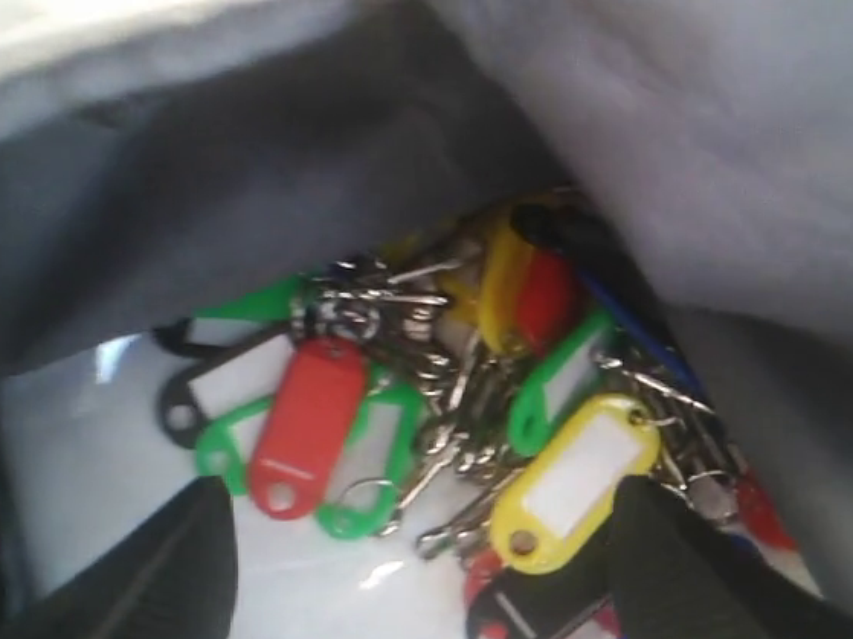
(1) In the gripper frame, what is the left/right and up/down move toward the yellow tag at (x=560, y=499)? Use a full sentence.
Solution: To center the yellow tag at (x=560, y=499) on the tool axis, the gripper moves 32 mm right and 22 mm down.
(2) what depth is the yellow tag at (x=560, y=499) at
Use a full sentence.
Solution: The yellow tag at (x=560, y=499) has a depth from the camera of 172 mm.
